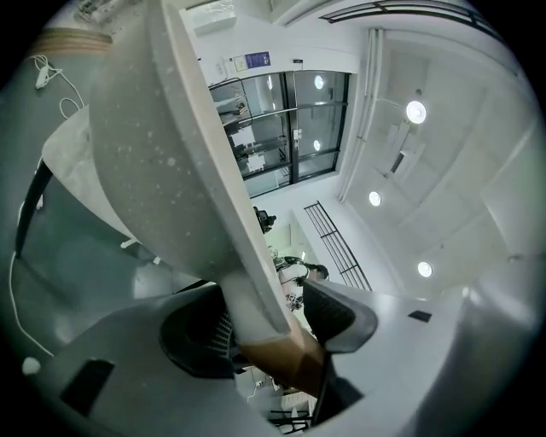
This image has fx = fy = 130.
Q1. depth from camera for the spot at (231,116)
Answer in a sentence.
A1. Measured from the camera, the spot at (231,116) is 69.9 in away.

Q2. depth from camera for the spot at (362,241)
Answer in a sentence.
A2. Measured from the camera, the spot at (362,241) is 146.7 in away.

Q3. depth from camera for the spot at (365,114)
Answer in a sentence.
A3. Measured from the camera, the spot at (365,114) is 84.6 in away.

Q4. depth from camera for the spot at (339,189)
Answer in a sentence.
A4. Measured from the camera, the spot at (339,189) is 181.1 in away.

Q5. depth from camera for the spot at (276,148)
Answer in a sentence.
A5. Measured from the camera, the spot at (276,148) is 114.3 in away.

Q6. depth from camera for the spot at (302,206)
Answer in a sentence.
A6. Measured from the camera, the spot at (302,206) is 187.9 in away.

